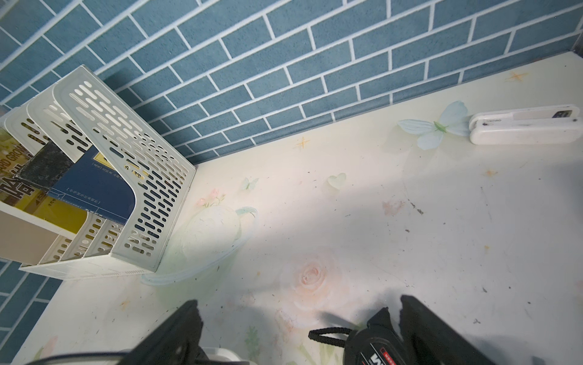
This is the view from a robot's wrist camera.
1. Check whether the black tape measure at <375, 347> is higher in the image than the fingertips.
no
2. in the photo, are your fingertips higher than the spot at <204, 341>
yes
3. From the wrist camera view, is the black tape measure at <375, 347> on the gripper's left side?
no
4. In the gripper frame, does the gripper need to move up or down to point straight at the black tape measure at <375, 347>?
down
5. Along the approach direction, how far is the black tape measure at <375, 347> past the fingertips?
49 millimeters
